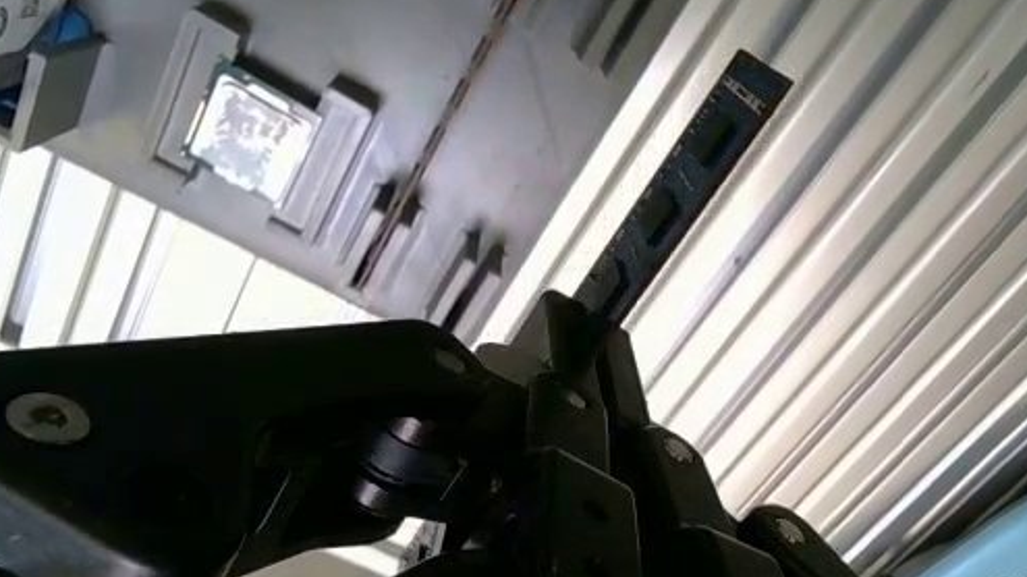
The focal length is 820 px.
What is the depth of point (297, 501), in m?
0.098
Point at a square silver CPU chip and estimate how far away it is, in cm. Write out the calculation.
Location: (254, 133)
Opposite edges: (199, 108), (302, 162)
Size in pixels = √((302 - 199)² + (162 - 108)²) = 116 px
True size ≈ 3.7 cm
Distance = focal length · true size / size in pixels = 820 · 3.7 / 116 = 26.2 cm
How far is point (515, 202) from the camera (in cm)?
30.0
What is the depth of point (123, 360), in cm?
8.2
